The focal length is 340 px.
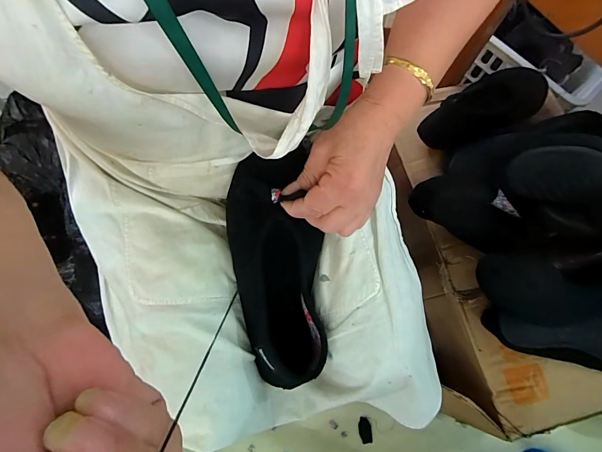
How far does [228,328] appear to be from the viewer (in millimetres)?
336

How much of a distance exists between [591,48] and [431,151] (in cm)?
22.7

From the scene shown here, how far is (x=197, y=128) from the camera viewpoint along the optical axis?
0.262 metres

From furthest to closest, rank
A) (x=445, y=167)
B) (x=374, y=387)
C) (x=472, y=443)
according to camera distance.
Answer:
(x=472, y=443)
(x=445, y=167)
(x=374, y=387)

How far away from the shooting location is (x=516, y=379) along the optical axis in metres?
0.469

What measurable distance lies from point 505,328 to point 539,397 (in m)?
0.132

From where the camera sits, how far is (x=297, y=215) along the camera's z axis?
12.22 inches

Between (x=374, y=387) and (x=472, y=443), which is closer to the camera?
(x=374, y=387)

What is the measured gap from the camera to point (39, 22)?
14.9 centimetres

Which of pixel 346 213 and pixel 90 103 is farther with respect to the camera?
pixel 346 213

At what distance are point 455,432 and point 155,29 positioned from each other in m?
0.828

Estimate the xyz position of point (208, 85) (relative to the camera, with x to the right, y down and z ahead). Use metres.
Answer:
(-0.057, -0.087, 0.208)

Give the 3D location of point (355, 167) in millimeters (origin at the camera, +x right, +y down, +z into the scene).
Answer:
(45, -48, 280)

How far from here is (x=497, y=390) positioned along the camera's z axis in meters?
0.474

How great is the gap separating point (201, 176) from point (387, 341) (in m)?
0.245

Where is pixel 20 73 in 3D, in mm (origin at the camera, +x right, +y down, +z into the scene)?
(-144, -78, 173)

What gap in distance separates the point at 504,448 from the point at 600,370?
1.065ft

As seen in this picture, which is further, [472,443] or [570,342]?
[472,443]

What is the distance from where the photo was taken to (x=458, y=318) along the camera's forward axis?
51.9 centimetres

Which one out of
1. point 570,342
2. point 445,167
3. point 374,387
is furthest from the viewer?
point 445,167

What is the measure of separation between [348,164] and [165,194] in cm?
20.3

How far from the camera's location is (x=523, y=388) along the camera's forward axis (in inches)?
18.21

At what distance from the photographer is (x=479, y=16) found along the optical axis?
283 mm
